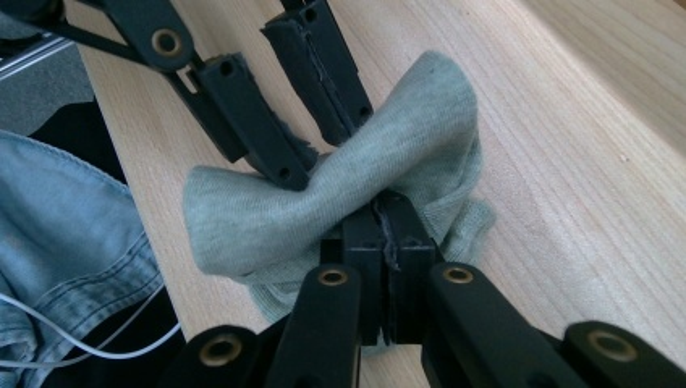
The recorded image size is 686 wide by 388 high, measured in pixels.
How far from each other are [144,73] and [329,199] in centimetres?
13.4

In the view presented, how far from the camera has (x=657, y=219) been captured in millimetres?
112

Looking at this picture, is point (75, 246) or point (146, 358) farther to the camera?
point (75, 246)

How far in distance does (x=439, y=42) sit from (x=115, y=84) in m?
0.143

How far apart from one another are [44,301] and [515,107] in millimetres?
254

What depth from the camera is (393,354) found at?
110 mm

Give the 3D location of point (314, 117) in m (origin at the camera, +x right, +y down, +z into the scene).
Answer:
(-0.008, -0.024, 0.108)

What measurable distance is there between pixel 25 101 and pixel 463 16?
3.118 ft

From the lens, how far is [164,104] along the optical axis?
0.495 ft

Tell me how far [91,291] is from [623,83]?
0.286 m

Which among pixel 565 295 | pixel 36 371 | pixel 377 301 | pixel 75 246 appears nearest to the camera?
pixel 377 301

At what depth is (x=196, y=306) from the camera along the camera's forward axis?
0.405ft

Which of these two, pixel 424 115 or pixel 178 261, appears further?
pixel 178 261

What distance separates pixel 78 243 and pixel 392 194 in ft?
0.811

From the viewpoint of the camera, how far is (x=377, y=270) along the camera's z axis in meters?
0.062

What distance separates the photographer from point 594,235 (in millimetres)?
113

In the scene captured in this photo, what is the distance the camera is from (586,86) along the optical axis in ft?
0.419

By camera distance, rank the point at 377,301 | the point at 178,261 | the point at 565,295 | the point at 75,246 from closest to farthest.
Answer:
the point at 377,301 < the point at 565,295 < the point at 178,261 < the point at 75,246

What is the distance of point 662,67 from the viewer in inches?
4.96

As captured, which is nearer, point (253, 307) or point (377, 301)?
point (377, 301)

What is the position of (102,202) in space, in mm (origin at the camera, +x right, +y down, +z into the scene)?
(-166, 5, 242)

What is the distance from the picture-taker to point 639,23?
0.433 feet

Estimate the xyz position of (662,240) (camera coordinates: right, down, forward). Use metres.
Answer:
(0.101, 0.014, 0.110)
